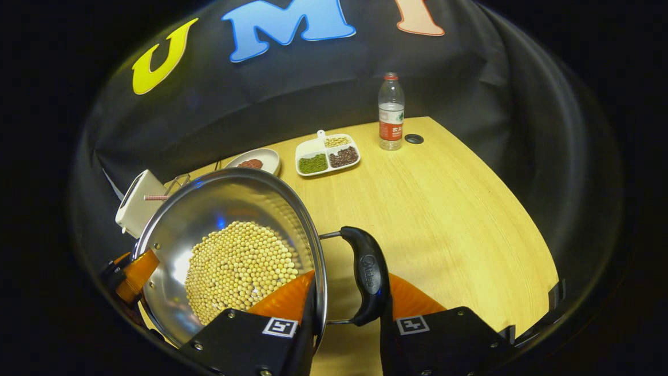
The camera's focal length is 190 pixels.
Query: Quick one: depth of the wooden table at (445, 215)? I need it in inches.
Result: about 11.2in
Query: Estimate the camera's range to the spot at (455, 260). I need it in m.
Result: about 0.222m
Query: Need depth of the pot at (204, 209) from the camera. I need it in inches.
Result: about 8.0in
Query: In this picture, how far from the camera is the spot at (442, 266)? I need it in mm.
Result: about 220mm
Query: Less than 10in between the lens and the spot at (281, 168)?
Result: no
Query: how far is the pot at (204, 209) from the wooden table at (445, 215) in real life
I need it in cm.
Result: about 38.8cm
